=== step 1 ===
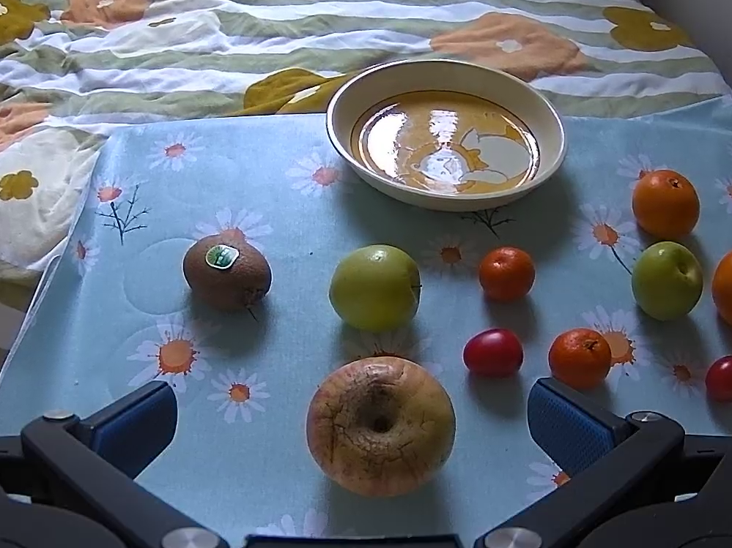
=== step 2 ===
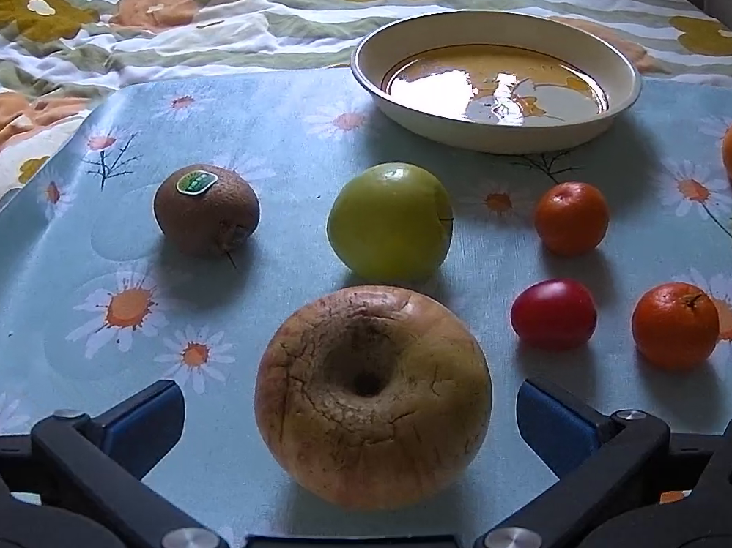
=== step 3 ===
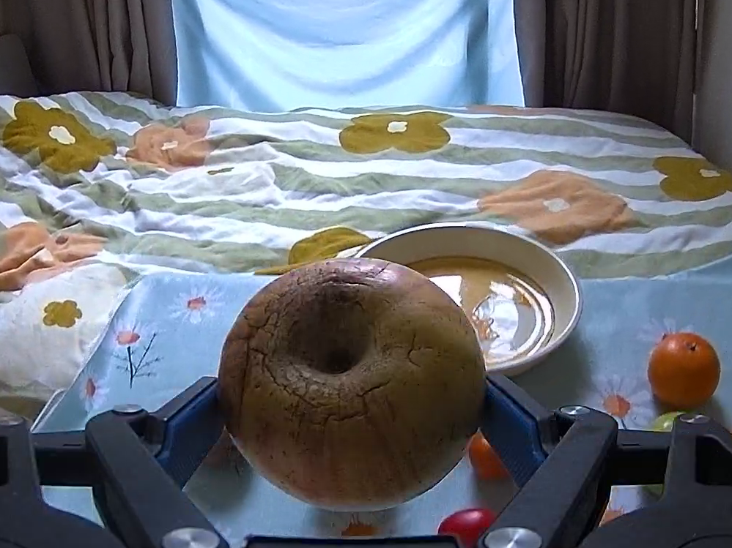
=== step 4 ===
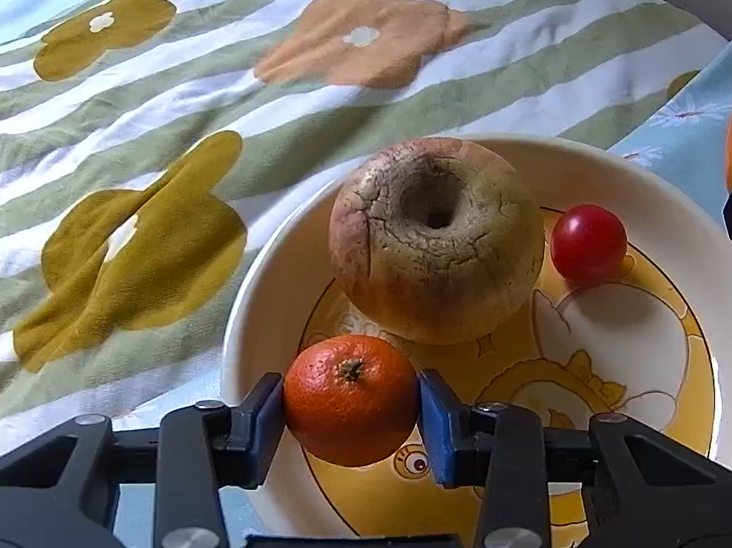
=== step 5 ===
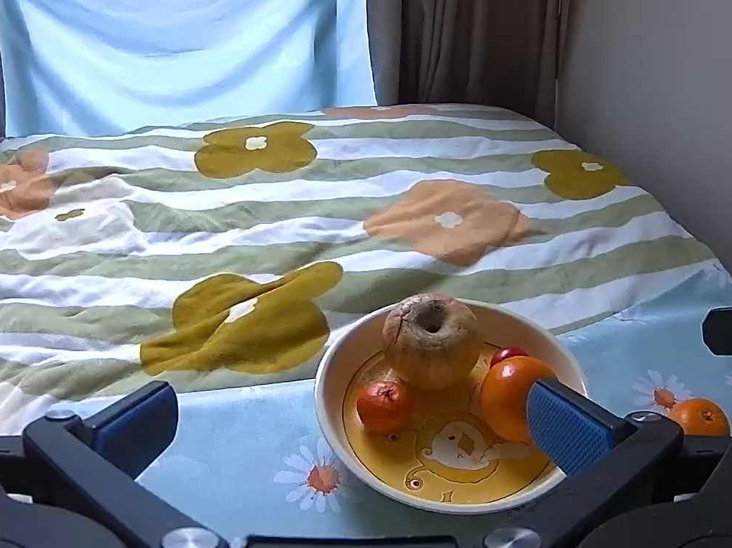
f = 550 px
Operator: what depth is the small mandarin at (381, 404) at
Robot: 0.360 meters
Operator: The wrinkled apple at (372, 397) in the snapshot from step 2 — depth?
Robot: 0.149 meters
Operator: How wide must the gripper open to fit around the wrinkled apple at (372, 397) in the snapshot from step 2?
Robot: 0.069 meters
